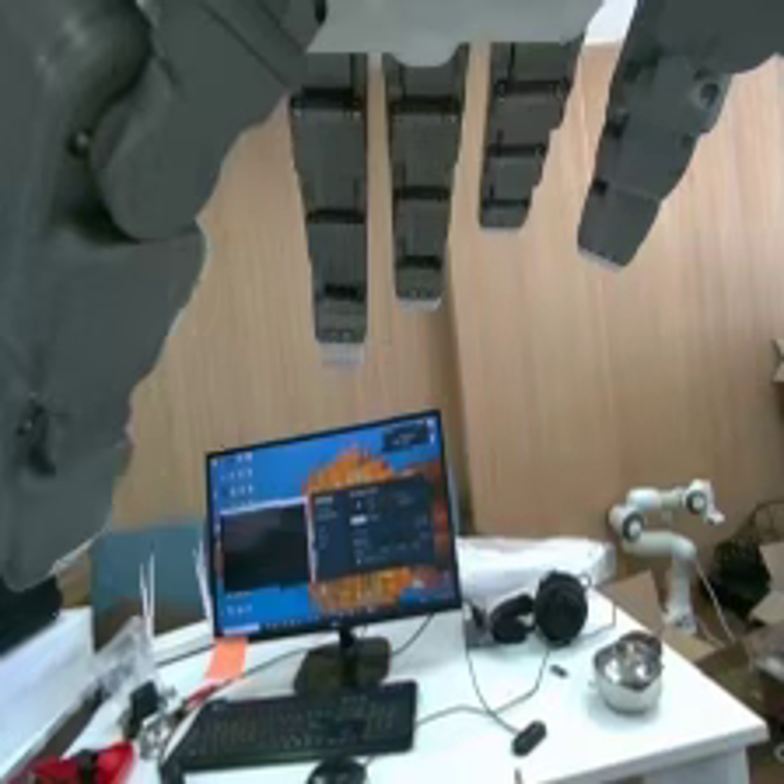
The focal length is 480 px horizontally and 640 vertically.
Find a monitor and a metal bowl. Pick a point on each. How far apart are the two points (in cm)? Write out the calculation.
Monitor: pixel (334, 526), depth ≈ 105.0 cm
Metal bowl: pixel (631, 670), depth ≈ 78.7 cm
Gap across the image ≈ 54.0 cm
Depth gap = 105.0 − 78.7 = 26.3 cm
Distance = √(gap across the image² + depth gap²) = √(54.0² + 26.3²) = 60.1 cm
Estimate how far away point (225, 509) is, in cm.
107.5
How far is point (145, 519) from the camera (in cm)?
263.4
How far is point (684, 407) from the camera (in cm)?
272.6
